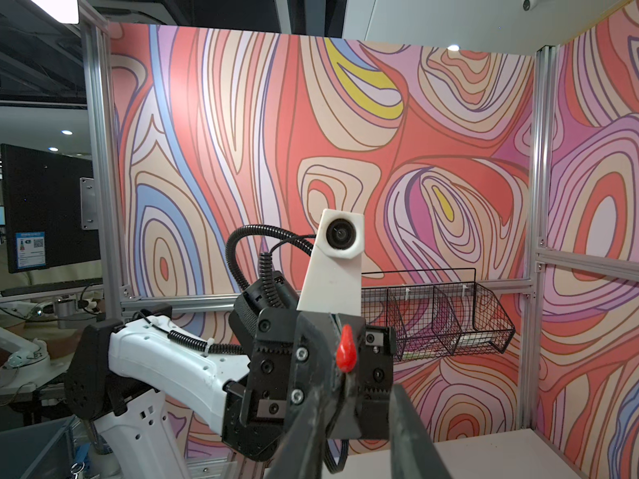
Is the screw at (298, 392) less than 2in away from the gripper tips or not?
nope
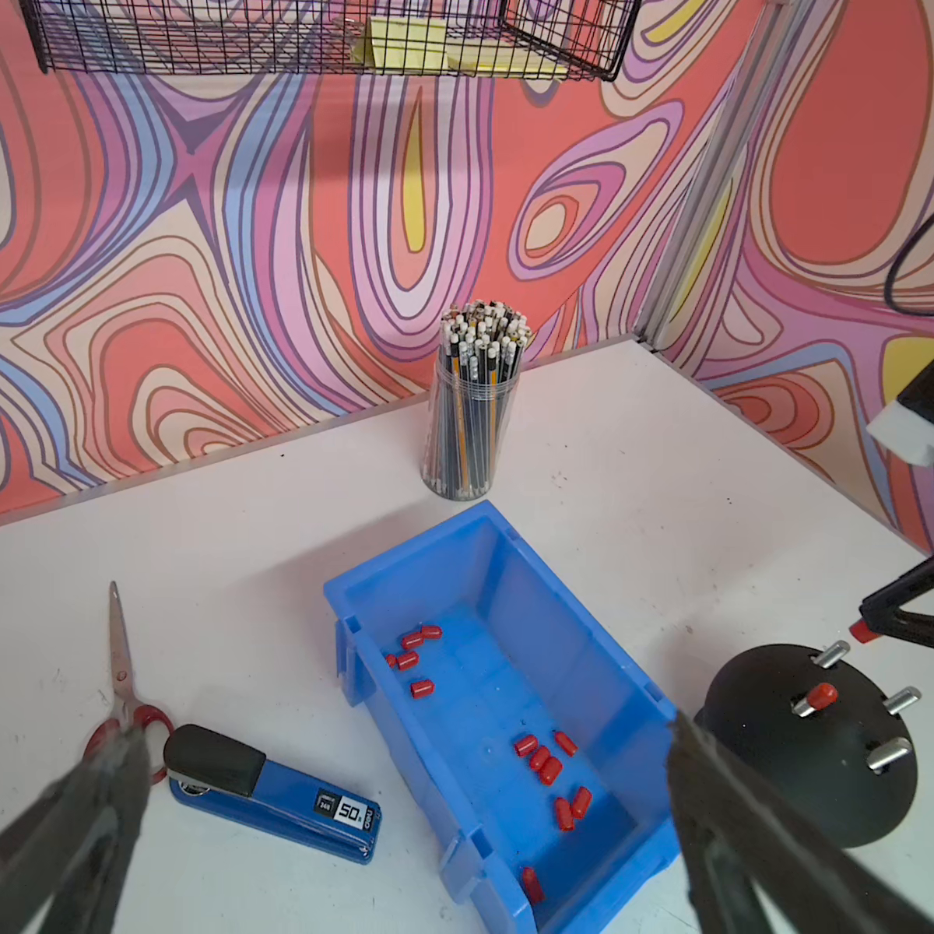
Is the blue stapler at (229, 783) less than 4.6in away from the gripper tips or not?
nope
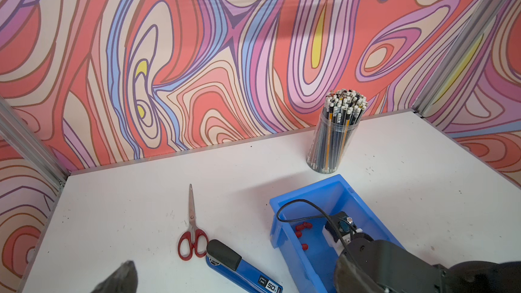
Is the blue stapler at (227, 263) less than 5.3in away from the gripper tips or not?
nope
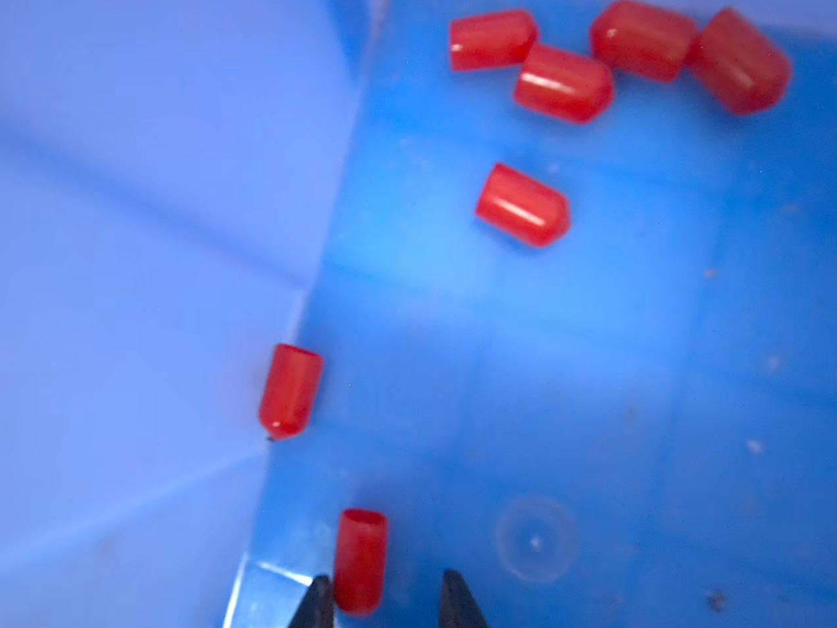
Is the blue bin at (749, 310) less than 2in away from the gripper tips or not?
nope
